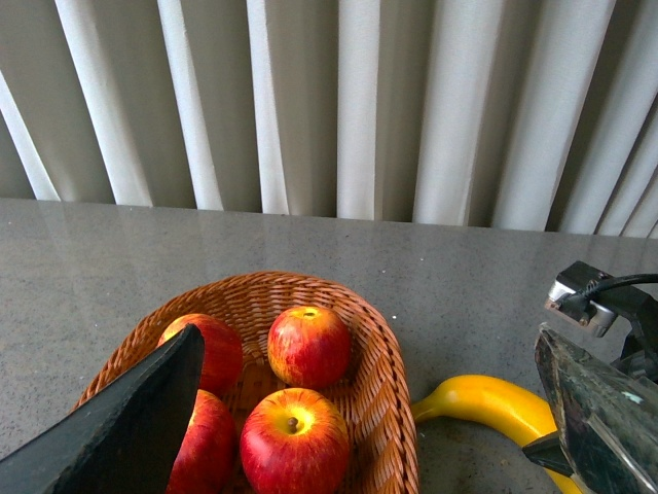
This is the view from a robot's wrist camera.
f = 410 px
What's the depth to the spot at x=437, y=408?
I'd estimate 0.360 m.
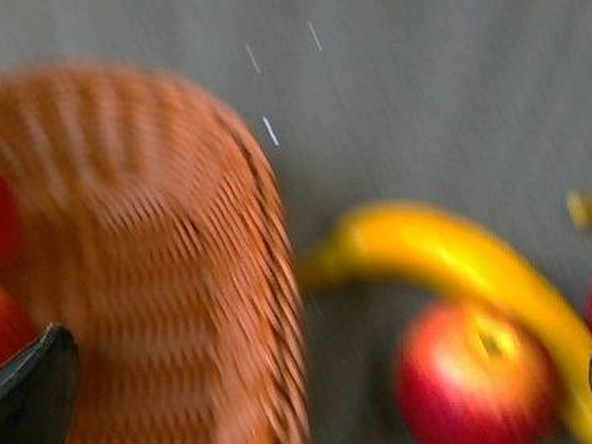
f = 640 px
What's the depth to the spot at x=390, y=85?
I'd estimate 0.514 m.
